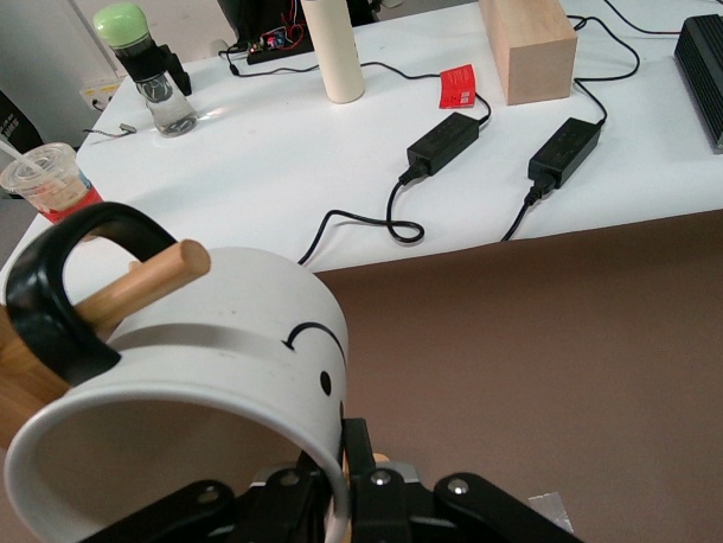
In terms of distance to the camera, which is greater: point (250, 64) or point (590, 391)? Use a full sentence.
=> Looking at point (250, 64) and point (590, 391), the one further back is point (250, 64).
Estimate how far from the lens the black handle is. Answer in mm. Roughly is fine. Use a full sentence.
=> Looking through the camera, the black handle is about 110 mm away.
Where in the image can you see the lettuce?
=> I'd need a view that shows the lettuce, and this one doesn't.
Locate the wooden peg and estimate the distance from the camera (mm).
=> (144, 288), 110 mm
